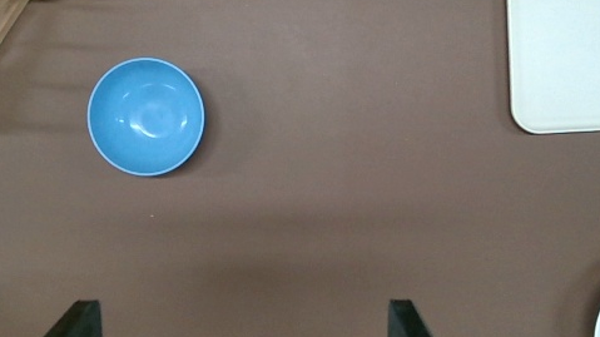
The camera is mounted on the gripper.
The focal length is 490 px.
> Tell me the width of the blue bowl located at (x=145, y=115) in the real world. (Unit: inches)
Best guess: 5.3in.
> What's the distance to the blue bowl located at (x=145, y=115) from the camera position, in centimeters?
Roughly 58.7cm from the viewpoint.
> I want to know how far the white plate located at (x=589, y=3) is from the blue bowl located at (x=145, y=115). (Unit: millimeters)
Looks like 552mm.
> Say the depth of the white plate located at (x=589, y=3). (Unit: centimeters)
It's roughly 58.0cm from the lens.
